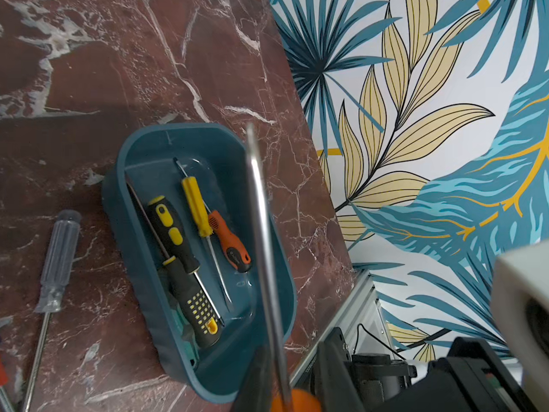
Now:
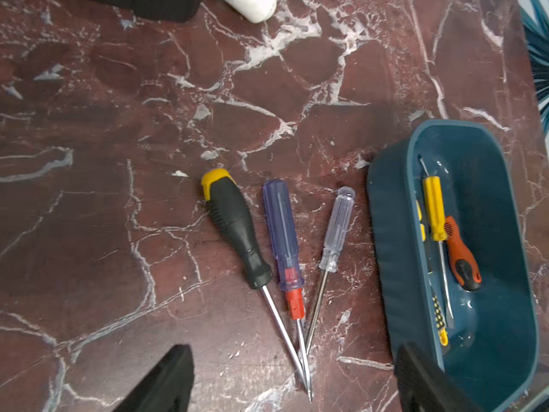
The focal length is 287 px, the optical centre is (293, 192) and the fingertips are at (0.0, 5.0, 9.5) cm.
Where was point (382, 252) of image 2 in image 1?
[130, 270]
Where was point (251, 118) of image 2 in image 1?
out of view
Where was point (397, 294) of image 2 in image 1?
[149, 308]
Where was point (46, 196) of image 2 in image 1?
out of view
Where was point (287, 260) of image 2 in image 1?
out of view
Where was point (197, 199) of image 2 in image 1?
out of view
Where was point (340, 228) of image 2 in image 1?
[62, 259]
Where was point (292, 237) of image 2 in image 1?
out of view
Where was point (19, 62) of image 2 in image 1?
out of view
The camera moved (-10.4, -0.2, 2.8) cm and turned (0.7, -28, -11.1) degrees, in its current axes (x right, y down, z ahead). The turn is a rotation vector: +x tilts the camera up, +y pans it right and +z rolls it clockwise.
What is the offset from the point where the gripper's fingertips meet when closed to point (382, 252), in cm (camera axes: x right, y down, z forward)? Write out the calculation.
Same point in image 1: (130, 270)
Lens distortion: small
With the camera's turn undone = (130, 270) rotated by (-0.7, 28, 11.1) degrees = (274, 247)
Parallax in x = 274 - 382 = -108 px
Pixels from centre = 274 - 293 = -19 px
Depth = (focal length × move right - pixels from centre × move ahead) / parallax = (287 × (-10.4) - (-19) × 2.8) / (-108) = (-2984.8 - (-53.2)) / (-108) = -2931.6 / (-108) = 27.1 cm
Right of the camera ≈ 8.4 cm
Down from the camera ≈ 5.3 cm
From the fingertips = (right, down, depth) - fingertips = (8.4, 5.3, 27.1) - (0.0, 5.0, 9.5) = (8.4, 0.3, 17.6) cm
Would the fingertips close on that exact spot? no
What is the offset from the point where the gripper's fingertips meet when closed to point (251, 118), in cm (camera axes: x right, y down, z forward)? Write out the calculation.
Same point in image 1: out of view, so can't triangulate
Estimated depth ≈ 24.3 cm
Right of the camera ≈ -3.6 cm
Down from the camera ≈ -5.9 cm
From the fingertips = (right, down, depth) - fingertips = (-3.6, -5.9, 24.3) - (0.0, 5.0, 9.5) = (-3.6, -10.9, 14.8) cm
Would the fingertips close on that exact spot? no
